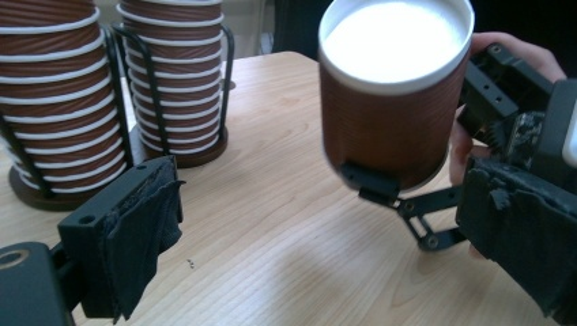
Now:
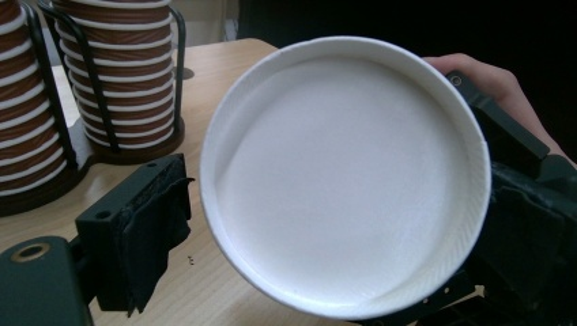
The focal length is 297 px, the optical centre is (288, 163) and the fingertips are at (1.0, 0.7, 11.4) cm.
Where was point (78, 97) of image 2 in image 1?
[137, 106]
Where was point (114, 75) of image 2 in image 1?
[171, 86]
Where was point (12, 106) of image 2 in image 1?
[89, 114]
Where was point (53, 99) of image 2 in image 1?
[120, 108]
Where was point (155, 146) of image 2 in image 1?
[202, 151]
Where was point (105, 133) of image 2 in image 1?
[159, 139]
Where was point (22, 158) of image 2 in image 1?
[92, 159]
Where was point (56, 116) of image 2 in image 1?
[121, 122]
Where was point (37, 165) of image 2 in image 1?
[103, 165]
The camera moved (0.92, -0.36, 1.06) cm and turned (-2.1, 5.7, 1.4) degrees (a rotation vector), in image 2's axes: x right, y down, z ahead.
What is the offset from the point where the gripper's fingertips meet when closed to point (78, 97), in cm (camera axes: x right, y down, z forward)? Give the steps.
Same point in image 1: (137, 106)
Lens distortion: small, but the point shifts too little to triangulate reliably
Depth by eye ≈ 25.8 cm
Right of the camera ≈ -18.5 cm
Down from the camera ≈ -5.8 cm
From the fingertips = (right, down, depth) − fingertips = (-18.5, -5.8, 25.8) − (1.0, 0.7, 11.4) = (-19.5, -6.5, 14.4) cm
If I closed now, would that point be between the fingertips? no
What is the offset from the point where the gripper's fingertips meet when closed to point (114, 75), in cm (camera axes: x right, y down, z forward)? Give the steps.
Same point in image 1: (171, 86)
Lens distortion: small
Without the rotation = (171, 86) rotated by (2.1, -5.7, -1.4) degrees = (132, 74)
Parallax in x = 132 − 114 = 18 px
Pixels from centre = 132 − 288 = -156 px
Depth = (focal length × move right − pixels from centre × move ahead) / parallax = (297 × 0.92 − (-156) × 1.06) / 18 = (273.24 − (-165.36)) / 18 = 438.6 / 18 = 24.4 cm
Right of the camera ≈ -14.5 cm
Down from the camera ≈ -7.3 cm
From the fingertips = (right, down, depth) − fingertips = (-14.5, -7.3, 24.4) − (1.0, 0.7, 11.4) = (-15.5, -8.0, 13.0) cm
If I closed now, would that point be between the fingertips? no
